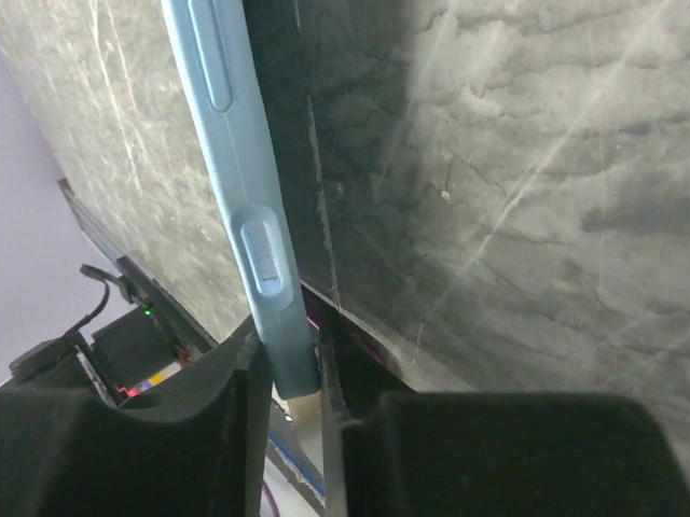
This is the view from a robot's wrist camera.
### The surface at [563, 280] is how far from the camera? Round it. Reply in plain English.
I'd estimate 9 cm.

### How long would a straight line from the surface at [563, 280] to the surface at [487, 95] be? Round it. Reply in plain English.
~4 cm

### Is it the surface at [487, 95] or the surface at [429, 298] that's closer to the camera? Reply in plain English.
The surface at [487, 95], by the look of it.

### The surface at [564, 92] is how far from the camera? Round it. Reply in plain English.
It's 7 cm away.

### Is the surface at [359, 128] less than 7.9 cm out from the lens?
No

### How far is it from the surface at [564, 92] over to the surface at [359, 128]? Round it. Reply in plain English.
About 5 cm.

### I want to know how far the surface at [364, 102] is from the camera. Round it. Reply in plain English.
The camera is 11 cm from the surface at [364, 102].

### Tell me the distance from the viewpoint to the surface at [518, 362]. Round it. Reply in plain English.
11 cm, roughly.

